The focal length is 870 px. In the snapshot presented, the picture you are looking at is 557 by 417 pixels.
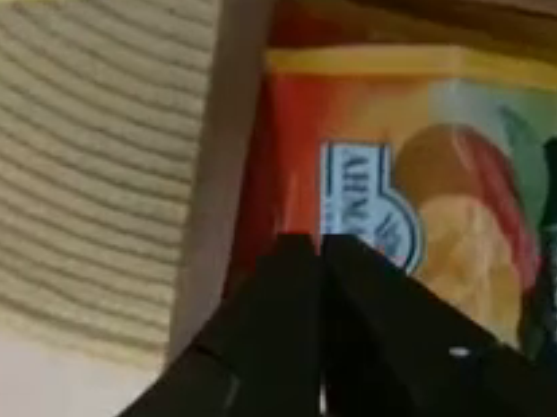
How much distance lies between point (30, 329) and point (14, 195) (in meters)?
0.03

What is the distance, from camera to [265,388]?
69 mm

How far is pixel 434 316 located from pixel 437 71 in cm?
5.5

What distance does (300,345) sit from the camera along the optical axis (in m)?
0.08

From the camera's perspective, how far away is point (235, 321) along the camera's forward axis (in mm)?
82

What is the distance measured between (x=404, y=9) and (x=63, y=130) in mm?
86

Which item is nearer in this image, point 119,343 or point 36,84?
point 36,84

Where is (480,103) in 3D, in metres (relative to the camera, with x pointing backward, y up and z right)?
(-0.130, 0.016, 0.030)

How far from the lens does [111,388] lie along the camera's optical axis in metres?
0.21

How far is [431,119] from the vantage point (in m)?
0.13

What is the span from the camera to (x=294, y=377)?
0.235ft

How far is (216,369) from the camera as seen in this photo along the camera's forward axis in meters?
0.07

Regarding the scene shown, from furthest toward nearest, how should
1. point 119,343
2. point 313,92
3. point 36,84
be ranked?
point 119,343 → point 36,84 → point 313,92

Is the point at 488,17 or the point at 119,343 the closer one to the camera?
the point at 488,17

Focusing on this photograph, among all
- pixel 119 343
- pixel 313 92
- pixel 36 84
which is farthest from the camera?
pixel 119 343

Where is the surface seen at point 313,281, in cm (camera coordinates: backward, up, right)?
(-9.3, -0.7, 0.4)

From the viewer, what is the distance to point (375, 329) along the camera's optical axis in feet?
0.27

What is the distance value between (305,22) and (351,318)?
0.06m

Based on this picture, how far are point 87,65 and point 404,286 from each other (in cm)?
11.4

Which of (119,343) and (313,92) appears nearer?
(313,92)

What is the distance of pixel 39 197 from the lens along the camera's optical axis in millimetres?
195

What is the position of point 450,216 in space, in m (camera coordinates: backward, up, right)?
(-0.131, -0.001, 0.025)

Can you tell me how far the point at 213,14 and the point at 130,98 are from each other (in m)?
0.03
